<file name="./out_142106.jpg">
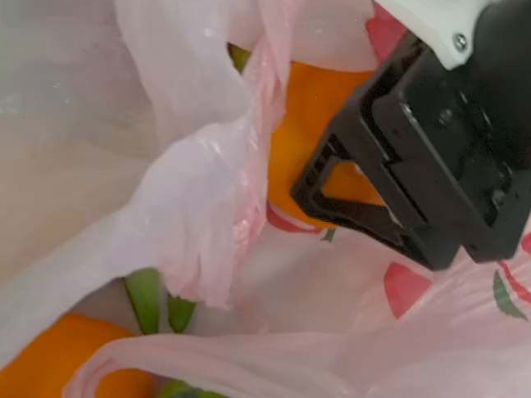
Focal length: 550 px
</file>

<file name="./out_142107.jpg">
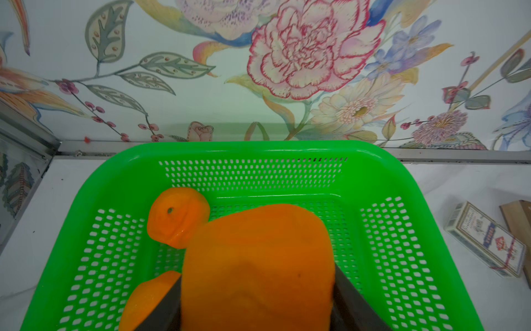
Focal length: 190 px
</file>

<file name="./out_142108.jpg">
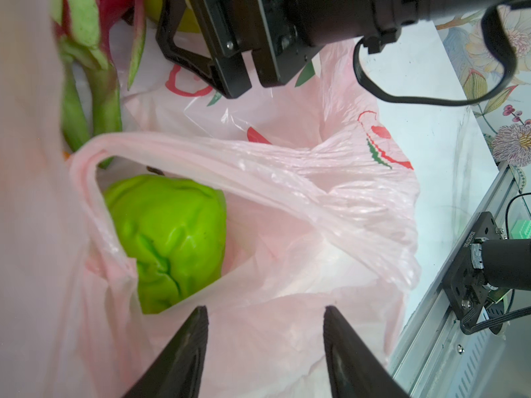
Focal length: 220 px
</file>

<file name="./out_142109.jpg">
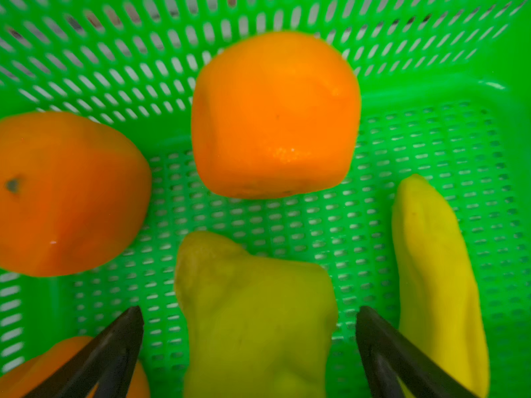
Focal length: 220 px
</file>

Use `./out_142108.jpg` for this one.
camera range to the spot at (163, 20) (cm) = 13.6
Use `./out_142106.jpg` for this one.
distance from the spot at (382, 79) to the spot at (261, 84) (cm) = 4.7
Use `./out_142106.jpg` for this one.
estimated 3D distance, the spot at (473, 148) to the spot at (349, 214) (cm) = 7.6
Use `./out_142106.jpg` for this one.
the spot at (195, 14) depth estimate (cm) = 20.4
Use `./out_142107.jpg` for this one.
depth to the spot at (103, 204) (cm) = 20.2
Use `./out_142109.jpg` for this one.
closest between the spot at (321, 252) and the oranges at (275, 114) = oranges at (275, 114)
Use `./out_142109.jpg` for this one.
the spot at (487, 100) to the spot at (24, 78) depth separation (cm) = 5.9
